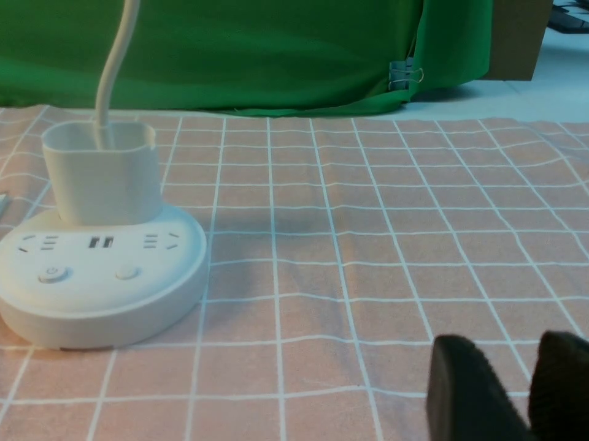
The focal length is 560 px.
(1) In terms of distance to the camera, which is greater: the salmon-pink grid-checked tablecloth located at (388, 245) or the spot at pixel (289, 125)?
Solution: spot at pixel (289, 125)
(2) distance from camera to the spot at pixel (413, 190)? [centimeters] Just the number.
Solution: 50
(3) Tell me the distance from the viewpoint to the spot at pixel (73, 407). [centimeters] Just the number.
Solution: 29
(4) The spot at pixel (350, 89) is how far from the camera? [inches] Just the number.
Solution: 25
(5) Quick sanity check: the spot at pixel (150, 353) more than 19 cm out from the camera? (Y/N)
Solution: Y.
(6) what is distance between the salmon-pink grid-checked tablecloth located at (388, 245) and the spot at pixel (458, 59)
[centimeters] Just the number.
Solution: 35
